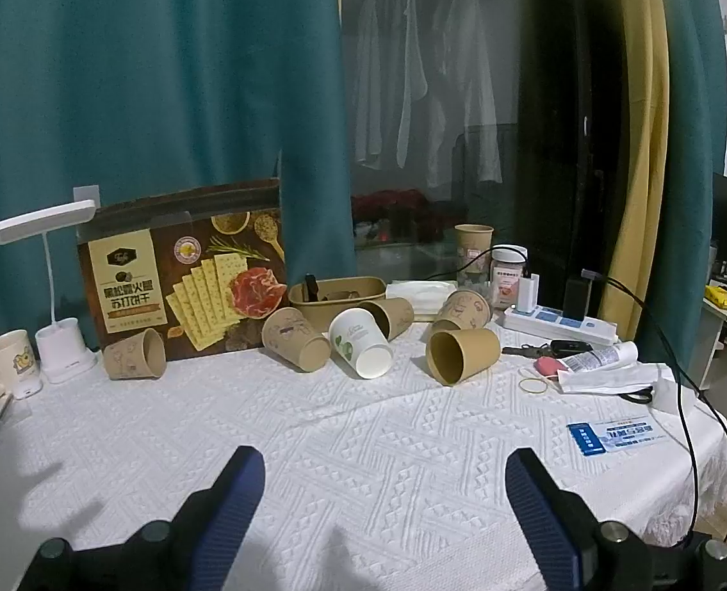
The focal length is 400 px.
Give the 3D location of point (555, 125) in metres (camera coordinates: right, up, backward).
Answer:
(0.605, 0.574, -1.087)

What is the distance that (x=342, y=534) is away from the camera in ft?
0.921

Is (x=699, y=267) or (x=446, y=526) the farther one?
(x=699, y=267)

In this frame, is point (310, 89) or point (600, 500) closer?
point (600, 500)

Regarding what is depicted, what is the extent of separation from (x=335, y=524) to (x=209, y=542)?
26.2cm

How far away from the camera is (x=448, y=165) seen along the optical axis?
142.8 centimetres

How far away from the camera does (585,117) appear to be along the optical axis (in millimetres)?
958

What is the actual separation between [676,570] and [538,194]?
134.7cm

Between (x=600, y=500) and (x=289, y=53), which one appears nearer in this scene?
(x=600, y=500)

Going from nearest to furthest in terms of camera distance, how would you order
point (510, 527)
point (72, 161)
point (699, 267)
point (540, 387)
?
point (510, 527), point (540, 387), point (72, 161), point (699, 267)

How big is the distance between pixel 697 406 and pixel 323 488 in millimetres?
493

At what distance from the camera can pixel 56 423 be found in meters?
0.411

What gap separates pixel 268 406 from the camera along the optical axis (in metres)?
0.465

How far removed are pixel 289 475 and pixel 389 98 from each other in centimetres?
125.3

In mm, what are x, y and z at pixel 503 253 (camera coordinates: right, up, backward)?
(256, 82, -692)

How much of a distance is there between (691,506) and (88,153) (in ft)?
3.434

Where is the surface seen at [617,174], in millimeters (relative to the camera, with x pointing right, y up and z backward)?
(704, 368, -910)

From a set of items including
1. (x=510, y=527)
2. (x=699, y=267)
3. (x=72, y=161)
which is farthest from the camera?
(x=699, y=267)

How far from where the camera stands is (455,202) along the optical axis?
147.2 centimetres

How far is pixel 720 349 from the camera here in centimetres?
83.0

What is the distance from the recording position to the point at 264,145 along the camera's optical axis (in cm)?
64.5

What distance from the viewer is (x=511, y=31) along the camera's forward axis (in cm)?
114.2

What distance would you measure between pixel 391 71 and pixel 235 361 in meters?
1.145
